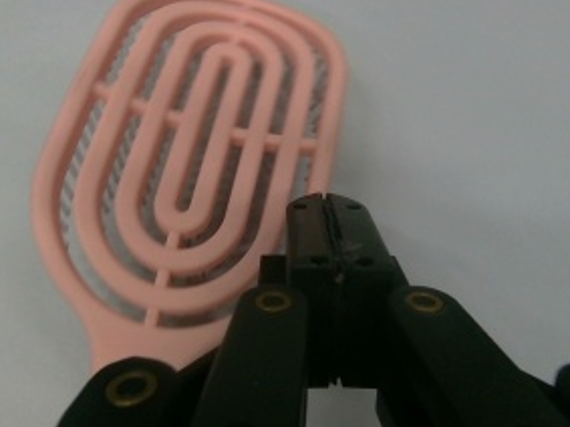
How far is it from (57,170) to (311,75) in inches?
2.87

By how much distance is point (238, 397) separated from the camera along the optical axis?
5.3cm

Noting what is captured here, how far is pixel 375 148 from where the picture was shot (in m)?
0.161

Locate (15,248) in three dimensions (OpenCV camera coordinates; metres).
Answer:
(-0.084, 0.011, 0.135)

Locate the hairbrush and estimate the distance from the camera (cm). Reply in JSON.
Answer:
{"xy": [190, 166], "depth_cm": 11.7}

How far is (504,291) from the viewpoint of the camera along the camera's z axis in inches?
5.75

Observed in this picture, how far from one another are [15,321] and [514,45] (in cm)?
21.3

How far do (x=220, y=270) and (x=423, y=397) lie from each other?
6.6 cm

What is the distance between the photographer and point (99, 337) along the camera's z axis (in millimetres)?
94

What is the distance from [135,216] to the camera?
0.102 meters

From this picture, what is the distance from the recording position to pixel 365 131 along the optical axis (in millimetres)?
163

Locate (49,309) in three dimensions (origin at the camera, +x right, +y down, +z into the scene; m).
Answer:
(-0.071, 0.029, 0.130)

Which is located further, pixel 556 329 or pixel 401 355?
pixel 556 329

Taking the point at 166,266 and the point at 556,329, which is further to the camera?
the point at 556,329

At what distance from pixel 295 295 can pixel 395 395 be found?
0.023 metres

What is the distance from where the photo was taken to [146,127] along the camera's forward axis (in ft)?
0.371

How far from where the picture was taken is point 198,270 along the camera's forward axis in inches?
3.99

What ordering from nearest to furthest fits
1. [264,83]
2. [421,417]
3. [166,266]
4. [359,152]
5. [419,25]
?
1. [421,417]
2. [166,266]
3. [264,83]
4. [359,152]
5. [419,25]
